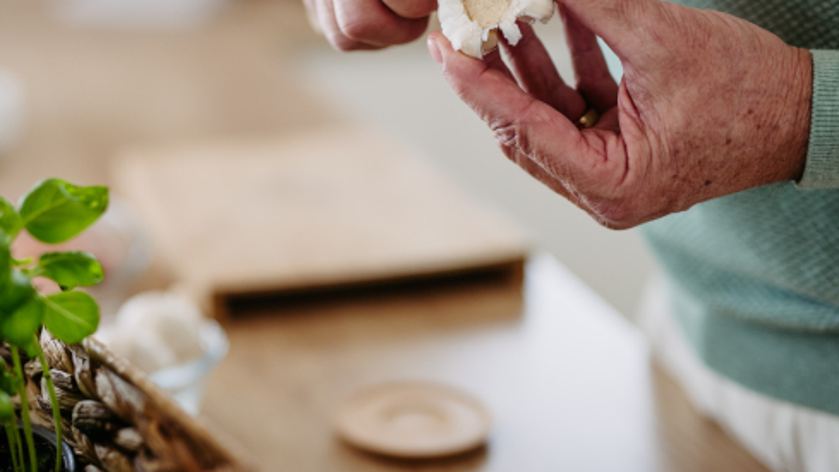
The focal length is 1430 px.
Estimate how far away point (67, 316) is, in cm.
55.6
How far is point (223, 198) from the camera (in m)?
1.156
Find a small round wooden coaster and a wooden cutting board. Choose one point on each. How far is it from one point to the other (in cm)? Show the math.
Small round wooden coaster: pixel (412, 419), depth ≈ 82.5 cm
Wooden cutting board: pixel (307, 217), depth ≈ 109.6 cm
Offset in the image plane ≈ 12.3 cm
Depth offset = 109.6 - 82.5 = 27.1 cm
Distance = √(offset in the image plane² + depth offset²) = √(12.3² + 27.1²) = 29.8 cm
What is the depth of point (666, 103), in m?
0.618
